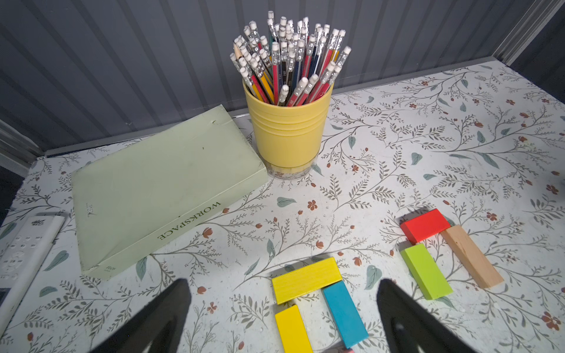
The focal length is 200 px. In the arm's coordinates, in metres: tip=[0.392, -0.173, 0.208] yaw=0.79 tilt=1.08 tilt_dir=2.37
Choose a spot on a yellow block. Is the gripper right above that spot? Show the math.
Yellow block: at (293, 284)
Where the gripper would land: (284, 309)
Error right in the picture ~ 0.012 m
Error up in the picture ~ 0.026 m
Picture right, in the arm's axes = (cos(yaw), sin(yaw)) = (cos(0.79), sin(0.79)) = (0.704, 0.710)
Picture up, in the arm's axes = (-sin(yaw), cos(yaw)) = (-0.710, 0.704)
Move = error right * picture right + error up * picture up = 0.012 * (0.704, 0.710) + 0.026 * (-0.710, 0.704) = (-0.010, 0.027) m
Goal = tip + move = (0.392, -0.173) + (-0.010, 0.027) = (0.382, -0.146) m
Length of the move = sqrt((-0.010)**2 + 0.027**2) = 0.029 m
Lined up (within 0.02 m)? 0.029 >= 0.02, so no
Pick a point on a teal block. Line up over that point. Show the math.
Teal block: at (350, 325)
Where the gripper would land: (284, 309)
Error right in the picture ~ 0.078 m
Error up in the picture ~ -0.014 m
Picture right, in the arm's axes = (cos(yaw), sin(yaw)) = (cos(0.79), sin(0.79)) = (0.704, 0.710)
Picture up, in the arm's axes = (-sin(yaw), cos(yaw)) = (-0.710, 0.704)
Move = error right * picture right + error up * picture up = 0.078 * (0.704, 0.710) + (-0.014) * (-0.710, 0.704) = (0.065, 0.046) m
Goal = tip + move = (0.392, -0.173) + (0.065, 0.046) = (0.457, -0.127) m
Length of the move = sqrt(0.065**2 + 0.046**2) = 0.080 m
Lined up to begin with (within 0.02 m)? 0.080 >= 0.02, so no
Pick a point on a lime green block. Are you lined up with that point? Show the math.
Lime green block: at (434, 286)
Where the gripper would land: (284, 309)
Error right in the picture ~ 0.190 m
Error up in the picture ~ 0.024 m
Picture right, in the arm's axes = (cos(yaw), sin(yaw)) = (cos(0.79), sin(0.79)) = (0.704, 0.710)
Picture up, in the arm's axes = (-sin(yaw), cos(yaw)) = (-0.710, 0.704)
Move = error right * picture right + error up * picture up = 0.190 * (0.704, 0.710) + 0.024 * (-0.710, 0.704) = (0.117, 0.152) m
Goal = tip + move = (0.392, -0.173) + (0.117, 0.152) = (0.509, -0.021) m
Length of the move = sqrt(0.117**2 + 0.152**2) = 0.192 m
Lined up (within 0.02 m)? 0.192 >= 0.02, so no
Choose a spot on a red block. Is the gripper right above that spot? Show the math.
Red block: at (430, 223)
Where the gripper would land: (284, 309)
Error right in the picture ~ 0.217 m
Error up in the picture ~ 0.101 m
Picture right, in the arm's axes = (cos(yaw), sin(yaw)) = (cos(0.79), sin(0.79)) = (0.704, 0.710)
Picture up, in the arm's axes = (-sin(yaw), cos(yaw)) = (-0.710, 0.704)
Move = error right * picture right + error up * picture up = 0.217 * (0.704, 0.710) + 0.101 * (-0.710, 0.704) = (0.081, 0.225) m
Goal = tip + move = (0.392, -0.173) + (0.081, 0.225) = (0.473, 0.052) m
Length of the move = sqrt(0.081**2 + 0.225**2) = 0.239 m
Lined up (within 0.02 m)? 0.239 >= 0.02, so no
